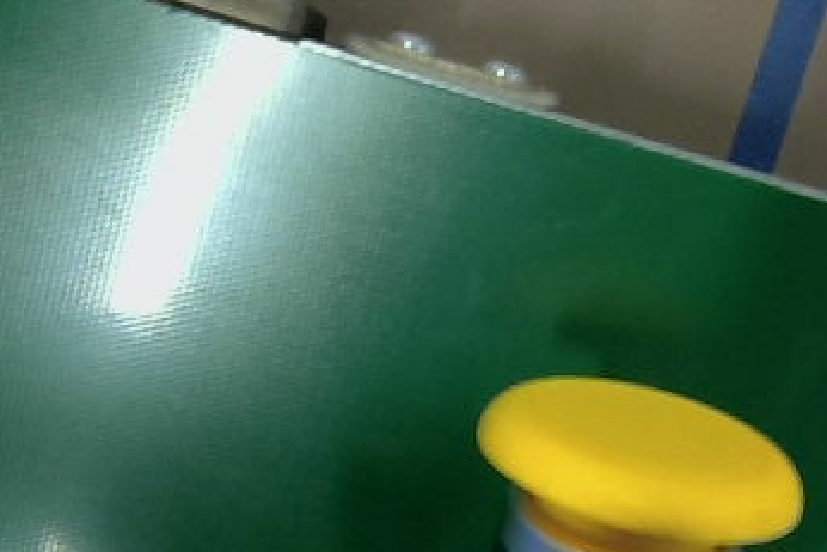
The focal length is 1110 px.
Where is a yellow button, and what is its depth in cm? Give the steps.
Pixel: (632, 457)
Endpoints: (479, 439), (798, 484)
Apparent span = √((798 - 479)² + (484 - 439)²) = 322 px
Physical span ≈ 4.2 cm
Depth = focal length × physical span / apparent span = 1110 × 4.2 / 322 = 14.5 cm
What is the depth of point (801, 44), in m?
0.23
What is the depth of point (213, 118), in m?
0.17
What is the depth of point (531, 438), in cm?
14.3
